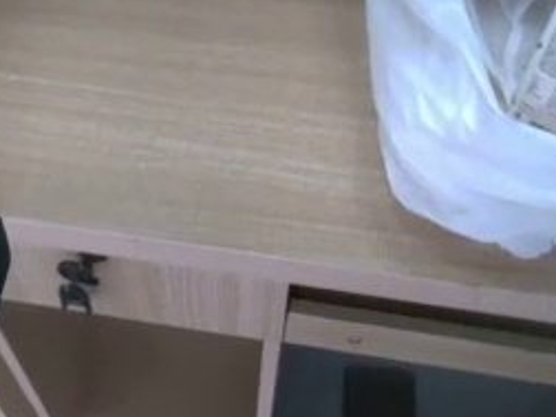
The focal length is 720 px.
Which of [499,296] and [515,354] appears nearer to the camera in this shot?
[499,296]

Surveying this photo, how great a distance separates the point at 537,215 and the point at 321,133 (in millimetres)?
164

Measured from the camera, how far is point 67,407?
0.904 meters

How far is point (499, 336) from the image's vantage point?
1.813 ft

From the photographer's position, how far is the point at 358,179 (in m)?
0.504

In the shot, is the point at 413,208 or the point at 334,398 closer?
the point at 413,208

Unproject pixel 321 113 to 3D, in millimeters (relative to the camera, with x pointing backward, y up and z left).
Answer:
(-538, 68, -30)

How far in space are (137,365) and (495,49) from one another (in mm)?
645

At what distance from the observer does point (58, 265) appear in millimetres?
491

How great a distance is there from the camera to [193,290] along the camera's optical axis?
517 mm

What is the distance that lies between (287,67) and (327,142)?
0.080 meters

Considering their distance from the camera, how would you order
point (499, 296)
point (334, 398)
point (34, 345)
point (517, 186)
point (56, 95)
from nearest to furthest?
point (517, 186) < point (499, 296) < point (56, 95) < point (34, 345) < point (334, 398)

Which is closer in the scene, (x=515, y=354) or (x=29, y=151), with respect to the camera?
(x=29, y=151)

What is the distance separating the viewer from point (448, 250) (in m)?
0.476

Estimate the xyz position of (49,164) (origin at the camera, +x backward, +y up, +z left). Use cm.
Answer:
(-48.5, 3.0, 15.8)

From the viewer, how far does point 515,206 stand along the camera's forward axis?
1.404ft

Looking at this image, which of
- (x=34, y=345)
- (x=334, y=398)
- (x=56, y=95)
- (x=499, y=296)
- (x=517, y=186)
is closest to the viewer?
(x=517, y=186)

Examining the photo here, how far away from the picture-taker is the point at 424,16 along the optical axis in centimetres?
46.0

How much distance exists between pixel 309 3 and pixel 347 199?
20.4cm

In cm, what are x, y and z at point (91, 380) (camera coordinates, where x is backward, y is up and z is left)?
(-96.1, -23.9, 25.9)

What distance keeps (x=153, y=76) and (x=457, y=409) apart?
80.7 centimetres

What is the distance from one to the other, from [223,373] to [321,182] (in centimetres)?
55.9

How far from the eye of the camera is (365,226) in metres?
0.480
